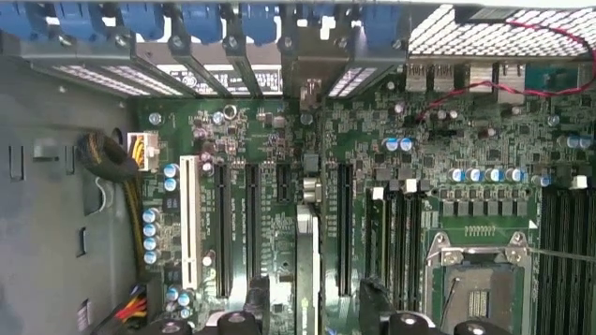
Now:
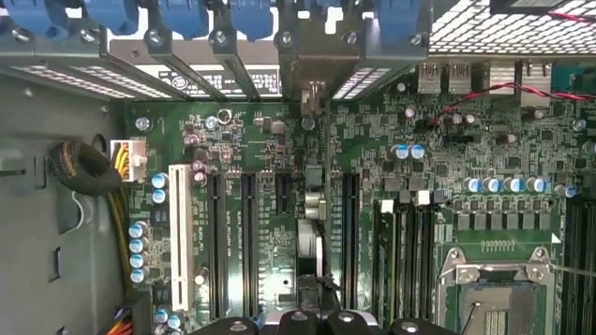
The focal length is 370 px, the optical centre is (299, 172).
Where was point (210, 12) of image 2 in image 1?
[223, 20]
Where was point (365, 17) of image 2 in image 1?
[353, 25]
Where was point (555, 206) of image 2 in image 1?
[532, 194]
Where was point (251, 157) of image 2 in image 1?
[254, 149]
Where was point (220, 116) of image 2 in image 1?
[226, 112]
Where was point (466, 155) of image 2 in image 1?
[450, 148]
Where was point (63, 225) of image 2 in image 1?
[87, 207]
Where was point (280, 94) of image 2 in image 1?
[281, 91]
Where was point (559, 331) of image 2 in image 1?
[536, 309]
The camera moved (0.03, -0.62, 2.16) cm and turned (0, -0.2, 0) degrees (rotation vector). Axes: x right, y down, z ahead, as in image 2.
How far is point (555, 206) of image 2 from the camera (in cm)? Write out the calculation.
Match in image 1: (532, 194)
Lens distortion: small
With the camera's turn undone = (532, 194) rotated by (0, 0.2, 0) degrees = (534, 194)
Parallax in x = 534 − 555 = -21 px
Pixels from centre = 534 − 299 = 235 px
Depth = (focal length × move right − pixels from centre × move ahead) ÷ parallax = (370 × 0.03 − 235 × 2.16) ÷ (-21) = (11.1 − 507.6) ÷ (-21) = -496.5 ÷ (-21) = 23.6 cm
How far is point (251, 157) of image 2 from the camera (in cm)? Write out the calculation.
Match in image 1: (254, 149)
Lens distortion: small
With the camera's turn undone = (254, 149) rotated by (0, 0.2, 0) degrees = (255, 149)
Parallax in y = 149 − 157 = -8 px, too small to triangulate
Depth ≈ 22.5 cm
